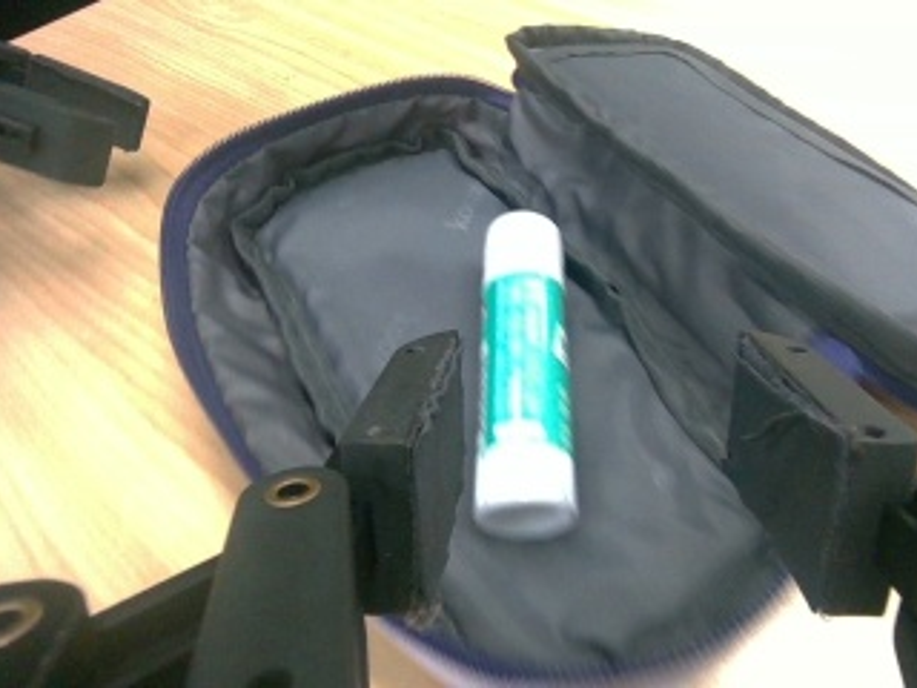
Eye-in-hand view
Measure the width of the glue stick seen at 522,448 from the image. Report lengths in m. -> approx. 0.023 meters
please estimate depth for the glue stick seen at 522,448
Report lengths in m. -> approx. 0.152 meters
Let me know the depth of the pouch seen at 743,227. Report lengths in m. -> approx. 0.167 meters
